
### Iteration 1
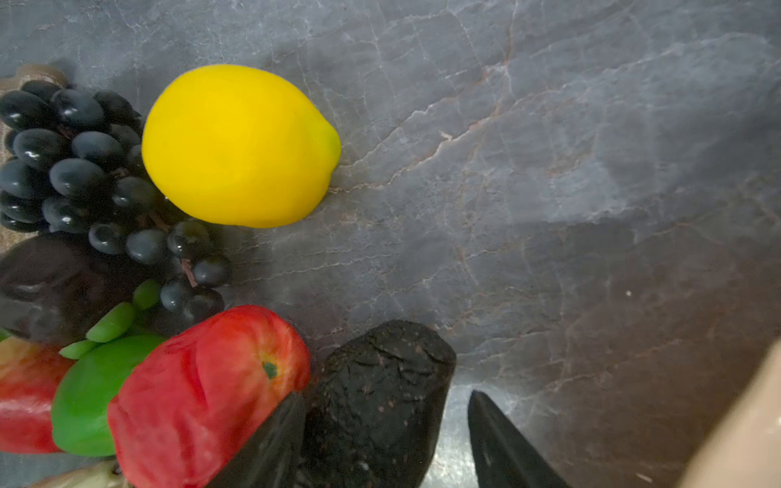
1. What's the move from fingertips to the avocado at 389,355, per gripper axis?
The move is 0.0 inches to the right, 0.3 inches up and 0.6 inches forward.
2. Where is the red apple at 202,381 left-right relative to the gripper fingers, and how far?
That's 2.6 inches to the left.

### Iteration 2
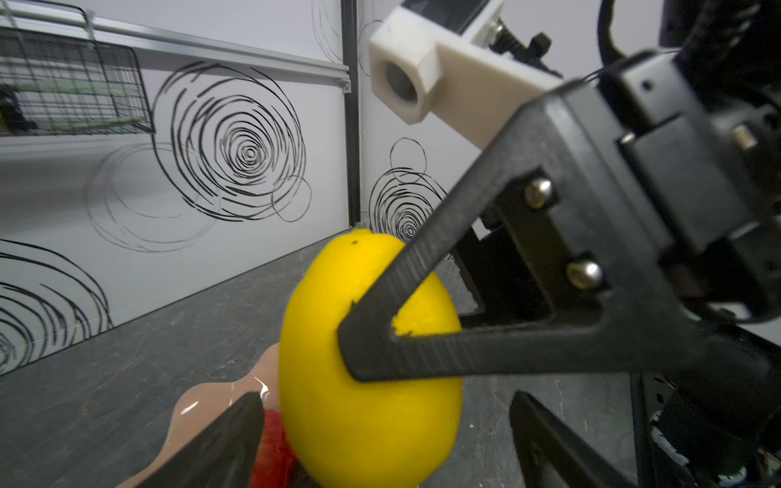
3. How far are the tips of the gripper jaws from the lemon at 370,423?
The lemon at 370,423 is 0.7 inches away.

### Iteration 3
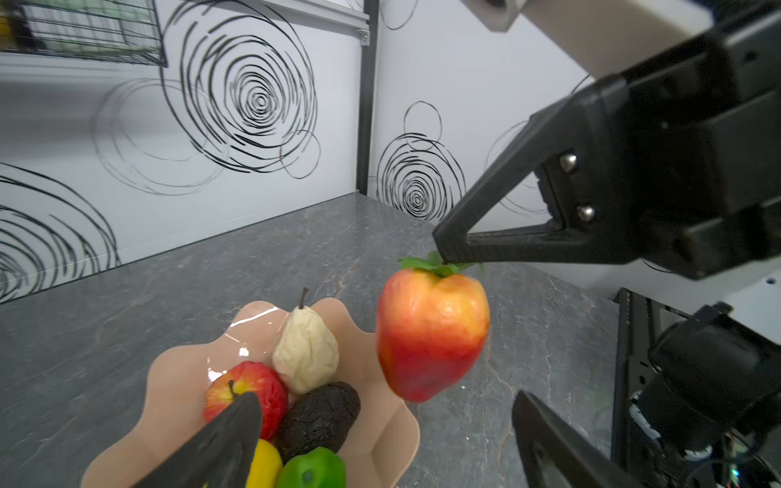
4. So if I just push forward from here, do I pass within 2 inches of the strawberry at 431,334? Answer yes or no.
yes
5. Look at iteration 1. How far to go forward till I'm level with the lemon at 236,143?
About 2.0 inches along the axis.

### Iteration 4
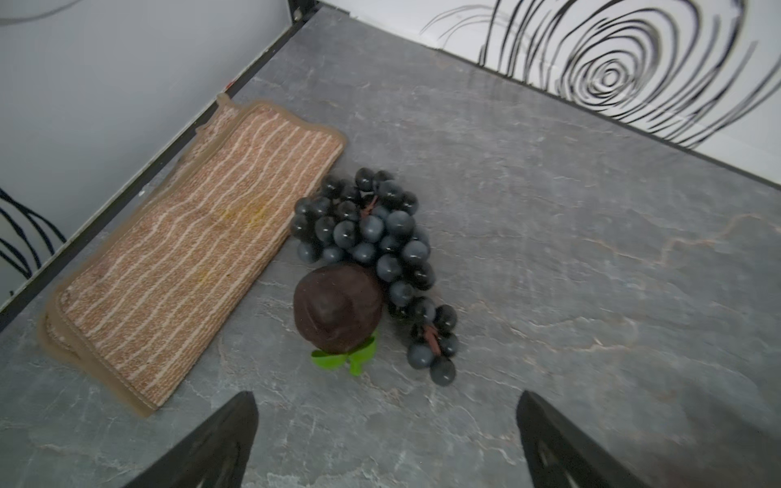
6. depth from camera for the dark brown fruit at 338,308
I'd estimate 6.5 inches.
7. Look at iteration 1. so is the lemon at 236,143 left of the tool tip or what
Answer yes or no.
yes
